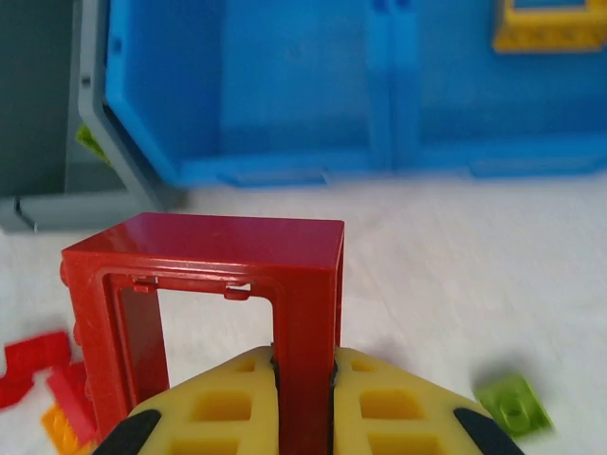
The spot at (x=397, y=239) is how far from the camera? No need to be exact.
265 mm
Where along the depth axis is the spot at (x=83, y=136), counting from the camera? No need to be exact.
312 mm
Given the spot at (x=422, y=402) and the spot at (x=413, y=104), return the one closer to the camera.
the spot at (x=422, y=402)
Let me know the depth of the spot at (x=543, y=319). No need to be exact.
237 mm
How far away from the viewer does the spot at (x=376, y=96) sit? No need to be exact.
175 mm
